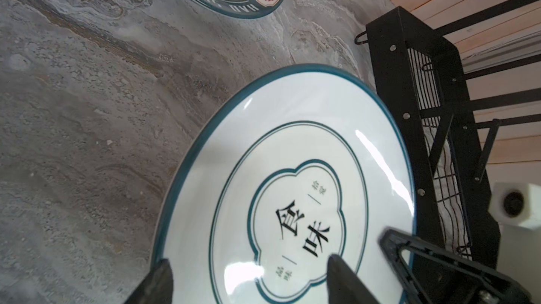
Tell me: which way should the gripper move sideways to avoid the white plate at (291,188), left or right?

left

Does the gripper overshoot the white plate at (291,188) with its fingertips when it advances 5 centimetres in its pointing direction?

no

